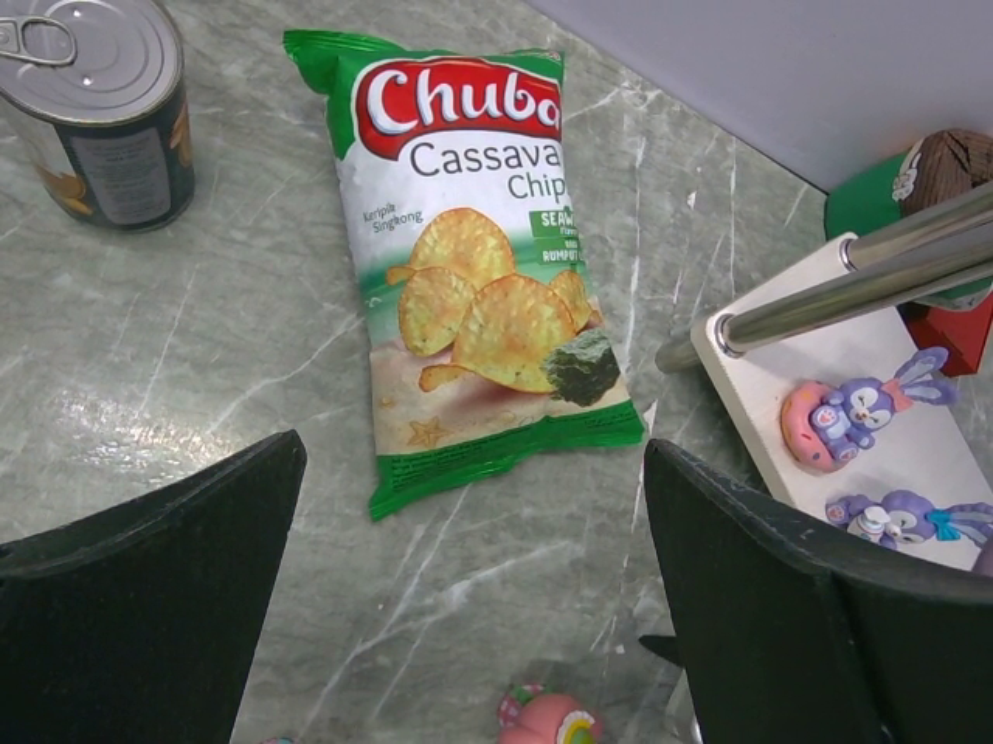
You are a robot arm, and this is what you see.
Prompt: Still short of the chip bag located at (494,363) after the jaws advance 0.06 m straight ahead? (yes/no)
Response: yes

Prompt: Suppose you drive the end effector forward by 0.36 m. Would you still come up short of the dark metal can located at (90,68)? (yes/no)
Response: no

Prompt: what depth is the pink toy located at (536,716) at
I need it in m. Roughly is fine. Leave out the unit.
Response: 0.32

